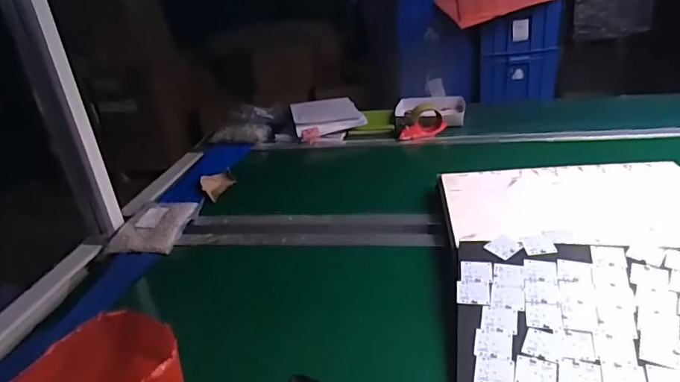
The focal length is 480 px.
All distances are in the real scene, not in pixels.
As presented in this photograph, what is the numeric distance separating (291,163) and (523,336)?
2.999 ft

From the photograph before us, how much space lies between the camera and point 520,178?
99.2cm

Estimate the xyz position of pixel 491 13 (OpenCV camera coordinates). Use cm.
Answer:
(64.5, -75.3, 205.9)

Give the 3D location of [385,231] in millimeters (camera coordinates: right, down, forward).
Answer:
(94, 85, 1008)

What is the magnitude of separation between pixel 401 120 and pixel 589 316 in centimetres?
88.7

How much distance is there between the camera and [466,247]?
80.3cm

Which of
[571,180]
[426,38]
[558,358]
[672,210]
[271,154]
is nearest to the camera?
[558,358]

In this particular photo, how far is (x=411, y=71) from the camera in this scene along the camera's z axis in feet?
7.521

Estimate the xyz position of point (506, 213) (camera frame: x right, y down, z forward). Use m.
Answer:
(0.304, 0.042, 0.885)

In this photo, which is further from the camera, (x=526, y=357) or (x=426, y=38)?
(x=426, y=38)

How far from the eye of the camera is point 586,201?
2.922 ft

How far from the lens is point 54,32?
860 mm

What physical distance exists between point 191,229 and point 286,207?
16.10 inches

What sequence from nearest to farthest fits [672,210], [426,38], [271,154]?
[672,210], [271,154], [426,38]

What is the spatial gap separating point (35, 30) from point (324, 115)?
76.0 cm

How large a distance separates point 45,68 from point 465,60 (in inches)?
72.18

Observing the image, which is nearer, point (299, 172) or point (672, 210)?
point (672, 210)

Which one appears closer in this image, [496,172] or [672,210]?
[672,210]

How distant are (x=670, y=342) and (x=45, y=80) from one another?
1.058 metres

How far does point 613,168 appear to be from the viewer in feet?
3.254

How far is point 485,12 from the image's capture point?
2.104 metres

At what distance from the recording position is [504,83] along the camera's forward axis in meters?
2.318

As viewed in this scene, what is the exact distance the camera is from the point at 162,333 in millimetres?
499
